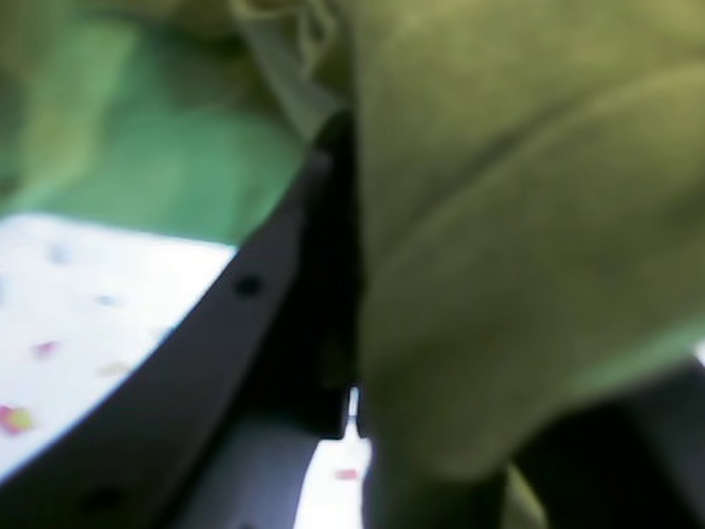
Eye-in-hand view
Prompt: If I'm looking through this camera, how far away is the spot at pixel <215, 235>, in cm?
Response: It's about 21.5 cm away.

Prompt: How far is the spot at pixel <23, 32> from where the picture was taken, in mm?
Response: Looks like 159 mm.

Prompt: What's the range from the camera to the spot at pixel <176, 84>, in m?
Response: 0.178 m, roughly.

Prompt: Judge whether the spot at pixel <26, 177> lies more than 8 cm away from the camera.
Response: yes

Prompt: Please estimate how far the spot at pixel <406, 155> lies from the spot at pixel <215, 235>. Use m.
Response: The distance is about 0.127 m.

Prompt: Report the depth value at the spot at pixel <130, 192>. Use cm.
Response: Roughly 19.6 cm.

